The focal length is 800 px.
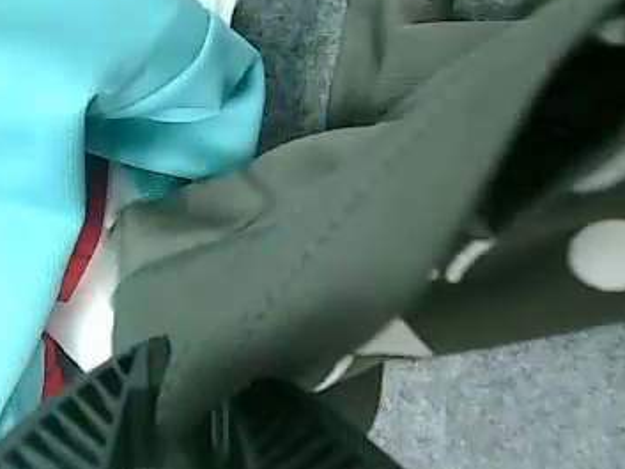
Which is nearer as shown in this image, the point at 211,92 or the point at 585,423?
the point at 211,92

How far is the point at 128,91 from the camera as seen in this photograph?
18.5 cm

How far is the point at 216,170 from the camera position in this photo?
0.222 m

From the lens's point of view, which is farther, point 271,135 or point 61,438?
point 271,135

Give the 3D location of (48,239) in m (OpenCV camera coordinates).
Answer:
(-0.069, 0.001, 0.204)

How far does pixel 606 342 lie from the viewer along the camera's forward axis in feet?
0.819

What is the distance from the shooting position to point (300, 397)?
0.380 ft

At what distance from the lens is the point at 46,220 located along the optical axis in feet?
0.654

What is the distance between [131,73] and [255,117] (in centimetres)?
4.7

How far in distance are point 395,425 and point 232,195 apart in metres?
0.096

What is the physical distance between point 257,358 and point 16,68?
9.7cm

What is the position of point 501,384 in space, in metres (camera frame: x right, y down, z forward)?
(0.058, 0.046, 0.254)

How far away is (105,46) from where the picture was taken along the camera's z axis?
179mm

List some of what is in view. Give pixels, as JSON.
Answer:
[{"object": "olive shirt", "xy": [517, 154]}]

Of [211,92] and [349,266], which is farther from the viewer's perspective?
[211,92]

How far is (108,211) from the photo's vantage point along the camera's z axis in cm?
24.6

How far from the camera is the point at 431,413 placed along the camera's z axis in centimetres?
25.7

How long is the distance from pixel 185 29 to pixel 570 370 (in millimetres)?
153
